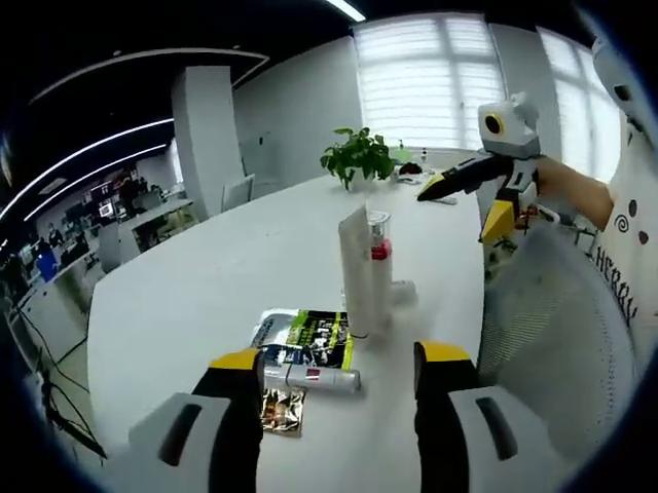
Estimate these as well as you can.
Seen from the camera, the white table at (x=206, y=288) lies at a depth of 0.437 meters.
The white table at (x=206, y=288) and the spot at (x=187, y=319) sit about 0.108 meters from each other.
In this image, the depth of the white tube at (x=358, y=269) is roughly 0.206 meters.
From the lens, the spot at (x=187, y=319) is about 0.340 meters away.
